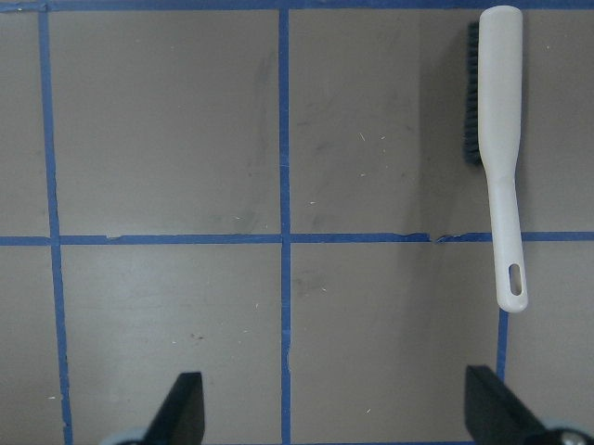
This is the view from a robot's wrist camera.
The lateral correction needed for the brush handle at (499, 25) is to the right.
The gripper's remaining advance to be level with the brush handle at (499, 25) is 24.8 centimeters.
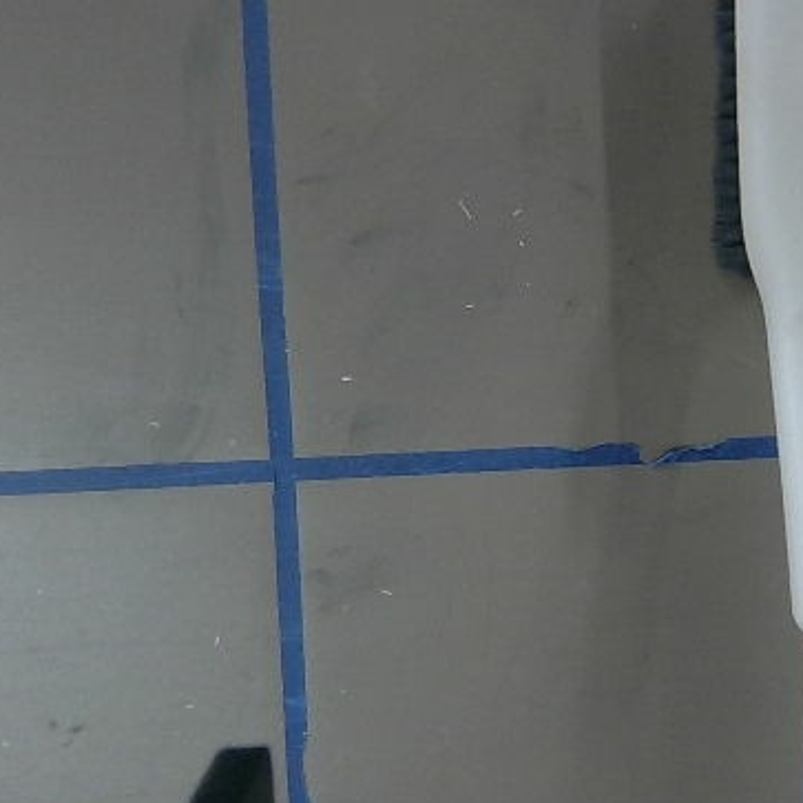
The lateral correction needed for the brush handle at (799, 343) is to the right.
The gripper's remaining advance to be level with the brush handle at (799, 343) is 23.5 centimeters.
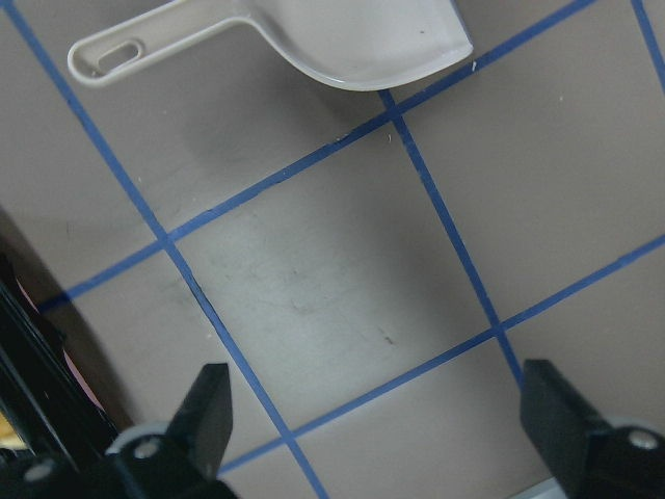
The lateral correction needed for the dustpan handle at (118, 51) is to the left.
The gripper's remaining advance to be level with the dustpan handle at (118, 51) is 28.2 centimeters.
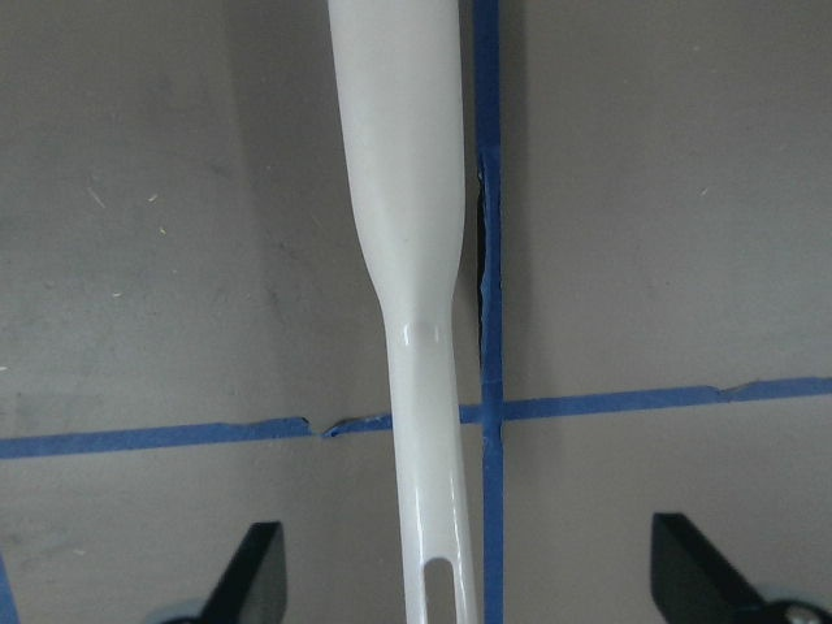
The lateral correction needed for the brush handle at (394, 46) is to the left.
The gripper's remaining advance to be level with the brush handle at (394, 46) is 3.5 centimeters.
